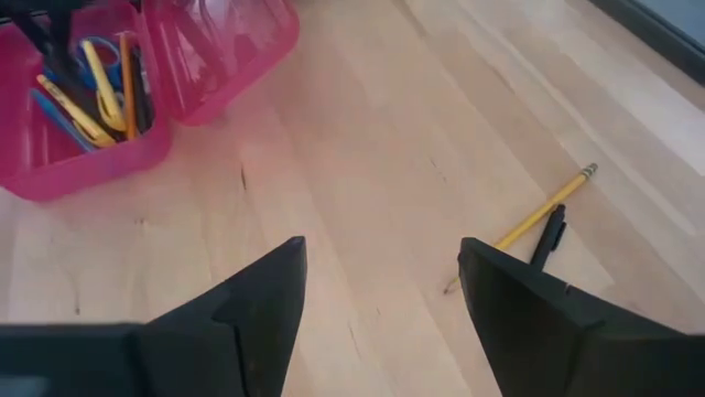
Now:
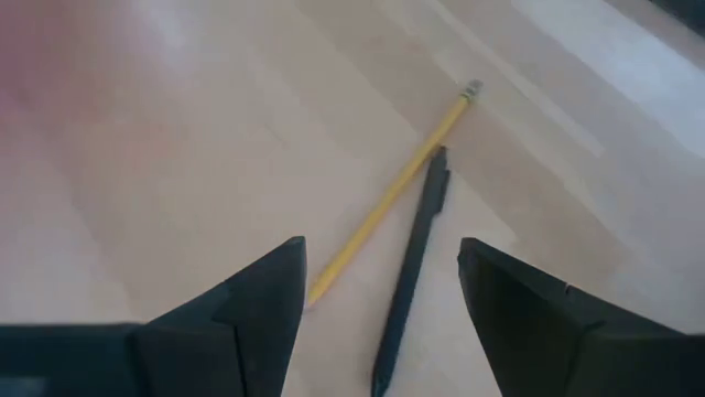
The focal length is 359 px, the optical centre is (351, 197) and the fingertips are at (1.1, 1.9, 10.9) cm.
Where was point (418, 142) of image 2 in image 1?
[542, 199]
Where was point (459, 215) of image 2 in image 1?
[569, 256]
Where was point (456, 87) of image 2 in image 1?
[577, 167]
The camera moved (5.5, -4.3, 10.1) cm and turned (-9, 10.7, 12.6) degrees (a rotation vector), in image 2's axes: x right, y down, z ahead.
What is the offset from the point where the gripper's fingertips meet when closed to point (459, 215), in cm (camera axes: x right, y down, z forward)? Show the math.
In image 1: (569, 256)
Lens distortion: small
Corrected for the turn = (569, 256) rotated by (9, -10.7, -12.6) degrees = (486, 159)
Disparity in y = 159 − 215 = -56 px
Pixels from centre = 159 − 197 = -38 px
Depth = (focal length × move down − pixels from centre × move ahead) / disparity = (359 × (-4.3) − (-38) × 10.1) / (-56) = (-1543.7 − (-383.8)) / (-56) = -1159.9 / (-56) = 20.7 cm
Right of the camera = (x − centre x) × depth / focal length = (459 − 351) × 20.7 / 359 = 6.2 cm
Down from the camera = (y − centre y) × depth / focal length = (215 − 197) × 20.7 / 359 = 1.0 cm
Offset = (right, down, depth) − fingertips = (6.2, 1.0, 20.7) − (1.1, 1.9, 10.9) = (5.1, -0.9, 9.8) cm
Would the fingertips close on that exact spot? no
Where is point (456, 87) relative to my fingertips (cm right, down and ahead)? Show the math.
In image 1: (577, 167)
Lens distortion: small
Corrected for the turn = (577, 167) rotated by (9, -10.7, -12.6) degrees = (482, 75)
Disparity in x = 482 − 456 = 26 px
Pixels from centre = 482 − 351 = 131 px
Depth = (focal length × move right − pixels from centre × move ahead) / disparity = (359 × 5.5 − 131 × 10.1) / 26 = (1974.5 − 1323.1) / 26 = 651.4 / 26 = 25.1 cm
Right of the camera = (x − centre x) × depth / focal length = (456 − 351) × 25.1 / 359 = 7.3 cm
Down from the camera = (y − centre y) × depth / focal length = (87 − 197) × 25.1 / 359 = -7.7 cm
Offset = (right, down, depth) − fingertips = (7.3, -7.7, 25.1) − (1.1, 1.9, 10.9) = (6.2, -9.6, 14.2) cm
Would the fingertips close on that exact spot? no
